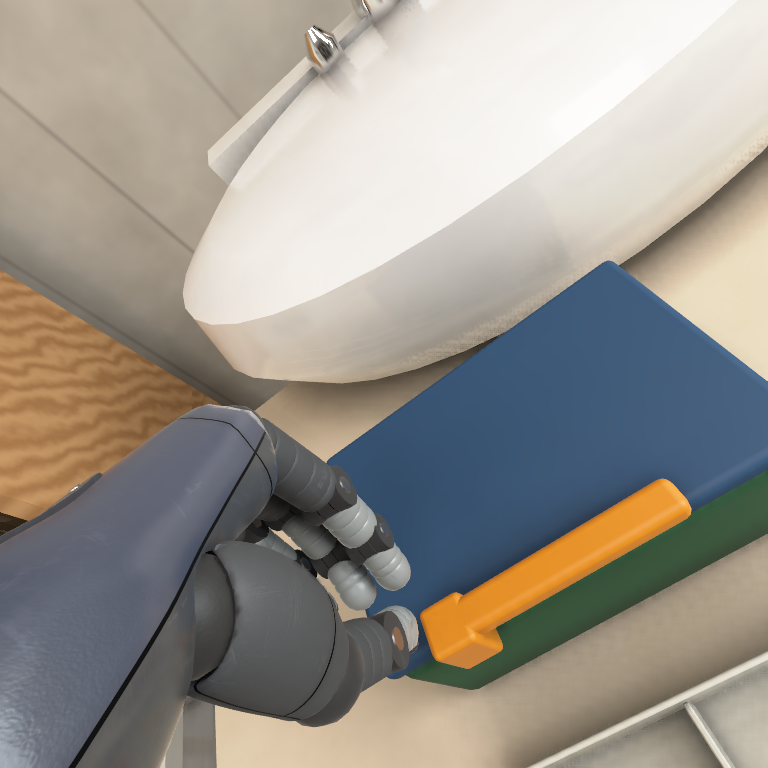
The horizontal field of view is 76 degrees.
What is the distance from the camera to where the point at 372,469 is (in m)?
0.304

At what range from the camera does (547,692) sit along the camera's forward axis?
28.3 cm

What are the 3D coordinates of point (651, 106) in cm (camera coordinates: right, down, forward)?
(15.7, -16.3, 28.8)

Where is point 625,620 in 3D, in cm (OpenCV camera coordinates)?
(13.8, 13.5, 28.0)

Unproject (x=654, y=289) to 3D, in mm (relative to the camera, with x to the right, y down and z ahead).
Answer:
(208, -73, 377)

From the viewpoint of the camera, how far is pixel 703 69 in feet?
0.931

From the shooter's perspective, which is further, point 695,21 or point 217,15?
point 217,15

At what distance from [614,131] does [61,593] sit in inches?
13.36

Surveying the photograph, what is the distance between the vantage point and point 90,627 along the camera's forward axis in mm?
67

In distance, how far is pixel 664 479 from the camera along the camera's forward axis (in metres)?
0.193

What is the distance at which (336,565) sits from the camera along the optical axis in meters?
0.187

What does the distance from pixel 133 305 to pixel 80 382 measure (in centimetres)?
31.3

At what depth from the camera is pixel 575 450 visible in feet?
0.784

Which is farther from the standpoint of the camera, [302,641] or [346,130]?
[346,130]

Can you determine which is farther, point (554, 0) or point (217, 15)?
point (217, 15)

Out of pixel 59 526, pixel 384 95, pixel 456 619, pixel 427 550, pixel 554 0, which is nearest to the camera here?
pixel 59 526

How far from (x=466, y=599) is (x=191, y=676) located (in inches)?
6.05

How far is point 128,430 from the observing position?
0.802 meters

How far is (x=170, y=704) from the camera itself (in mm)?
73

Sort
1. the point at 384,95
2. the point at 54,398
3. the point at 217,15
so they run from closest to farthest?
the point at 384,95, the point at 54,398, the point at 217,15

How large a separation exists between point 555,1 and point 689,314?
9.37 inches

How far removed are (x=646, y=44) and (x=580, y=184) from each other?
8.0 cm

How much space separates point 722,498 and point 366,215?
10.52 inches
